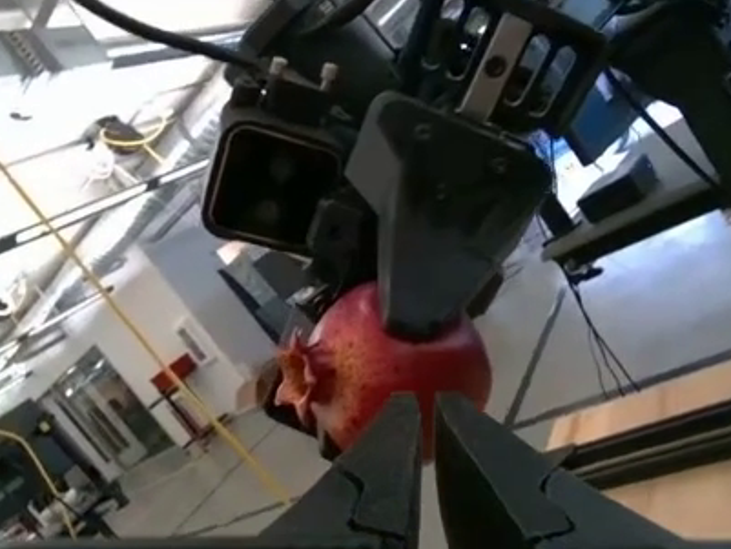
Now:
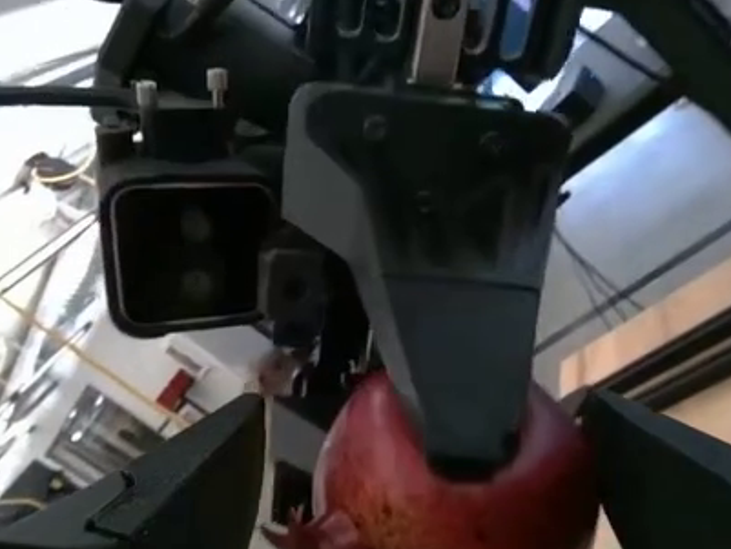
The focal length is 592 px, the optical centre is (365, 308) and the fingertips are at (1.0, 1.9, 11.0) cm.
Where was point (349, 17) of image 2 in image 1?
[434, 55]
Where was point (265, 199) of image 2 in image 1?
[334, 164]
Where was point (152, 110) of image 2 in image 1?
[277, 79]
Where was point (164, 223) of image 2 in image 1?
[260, 160]
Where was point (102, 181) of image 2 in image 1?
[227, 118]
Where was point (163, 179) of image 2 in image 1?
[271, 128]
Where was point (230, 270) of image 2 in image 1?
[294, 209]
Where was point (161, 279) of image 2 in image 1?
[244, 200]
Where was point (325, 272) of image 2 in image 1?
[360, 227]
